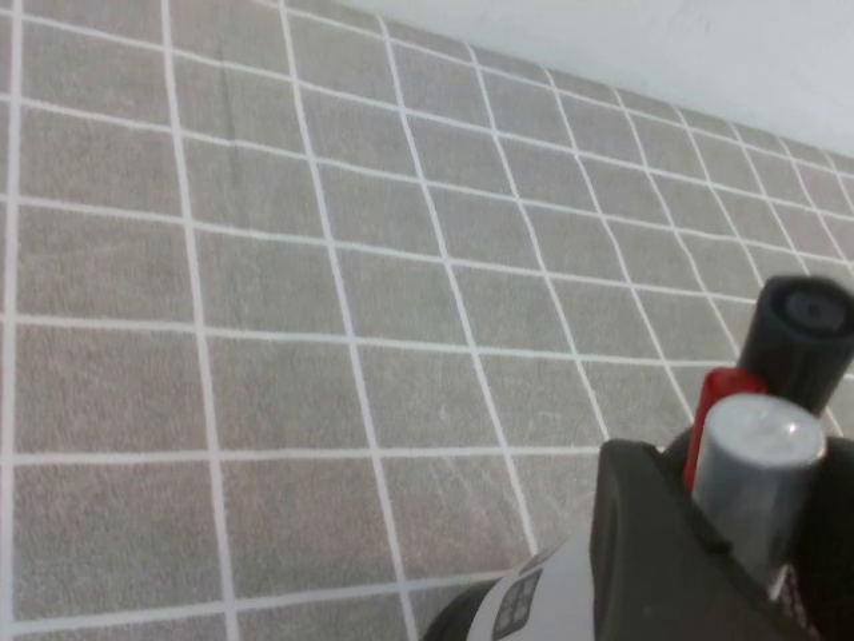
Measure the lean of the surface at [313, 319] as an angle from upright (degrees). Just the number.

90

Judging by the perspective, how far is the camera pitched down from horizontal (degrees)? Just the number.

45

